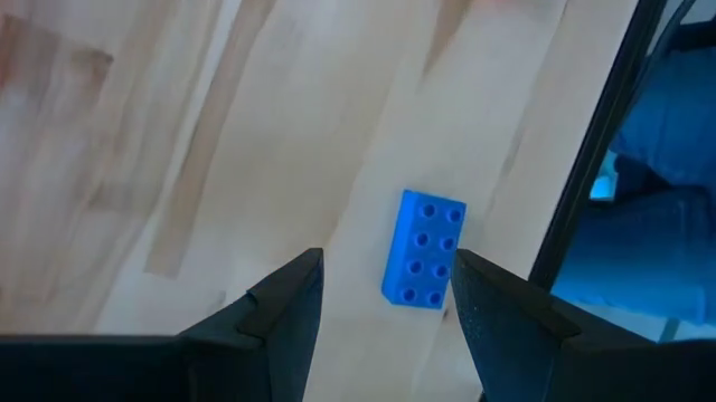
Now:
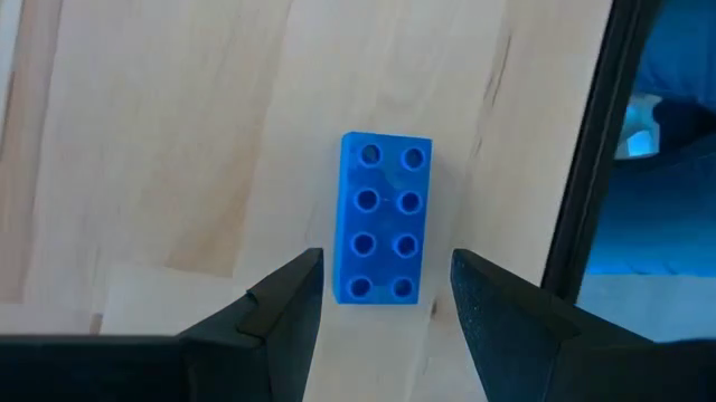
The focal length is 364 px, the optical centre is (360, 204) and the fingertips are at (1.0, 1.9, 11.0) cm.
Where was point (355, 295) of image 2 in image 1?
[405, 299]
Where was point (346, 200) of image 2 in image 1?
[407, 237]
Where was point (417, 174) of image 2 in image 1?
[455, 226]
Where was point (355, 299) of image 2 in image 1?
[404, 302]
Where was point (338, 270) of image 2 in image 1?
[393, 282]
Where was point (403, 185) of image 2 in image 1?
[446, 233]
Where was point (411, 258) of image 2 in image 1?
[443, 279]
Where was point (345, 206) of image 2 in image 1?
[406, 241]
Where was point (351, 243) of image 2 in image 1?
[407, 265]
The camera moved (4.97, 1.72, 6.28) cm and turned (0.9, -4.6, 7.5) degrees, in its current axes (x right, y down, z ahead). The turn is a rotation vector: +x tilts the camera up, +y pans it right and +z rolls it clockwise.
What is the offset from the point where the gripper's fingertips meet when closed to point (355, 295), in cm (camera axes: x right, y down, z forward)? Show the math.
Same point in image 1: (405, 299)
Lens distortion: small
Corrected for the turn = (405, 299) rotated by (-0.9, 4.6, -7.5) degrees = (448, 298)
Shift in x = 448 - 355 = 93 px
Pixels from centre = 448 - 360 = 88 px
Depth = (focal length × move right - pixels from centre × move ahead) / shift = (364 × 4.97 - 88 × 6.28) / 93 = (1809.08 - 552.64) / 93 = 1256.44 / 93 = 13.5 cm
Right of the camera = (x - centre x) × depth / focal length = (355 - 360) × 13.5 / 364 = -0.2 cm
Down from the camera = (y - centre y) × depth / focal length = (295 - 204) × 13.5 / 364 = 3.4 cm
Offset = (right, down, depth) - fingertips = (-0.2, 3.4, 13.5) - (1.0, 1.9, 11.0) = (-1.2, 1.5, 2.5) cm
Is that point where the fingertips would close? no
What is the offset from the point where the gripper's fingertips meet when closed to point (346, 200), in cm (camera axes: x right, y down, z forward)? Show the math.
Same point in image 1: (407, 237)
Lens distortion: small
Corrected for the turn = (407, 237) rotated by (-0.9, 4.6, -7.5) degrees = (441, 235)
Shift in x = 441 - 346 = 95 px
Pixels from centre = 441 - 360 = 81 px
Depth = (focal length × move right - pixels from centre × move ahead) / shift = (364 × 4.97 - 81 × 6.28) / 95 = (1809.08 - 508.68) / 95 = 1300.4 / 95 = 13.7 cm
Right of the camera = (x - centre x) × depth / focal length = (346 - 360) × 13.7 / 364 = -0.5 cm
Down from the camera = (y - centre y) × depth / focal length = (200 - 204) × 13.7 / 364 = -0.2 cm
Offset = (right, down, depth) - fingertips = (-0.5, -0.2, 13.7) - (1.0, 1.9, 11.0) = (-1.5, -2.1, 2.7) cm
Is that point where the fingertips would close? no
